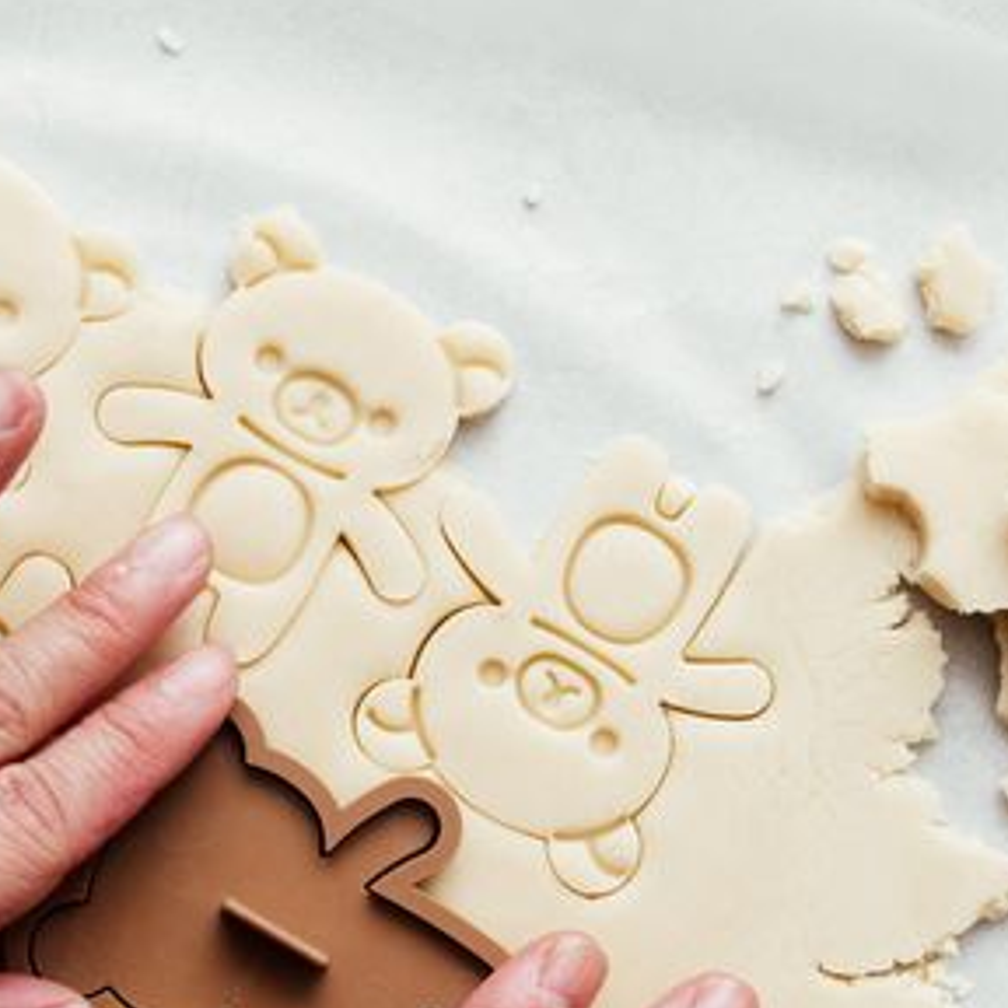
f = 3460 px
> Work out how far the brown plastic cookie cutter seen at (271, 932) is from the camera's viewpoint. Use mm. No need to be exact. Don't use digits.
Five hundred fifty-six millimetres
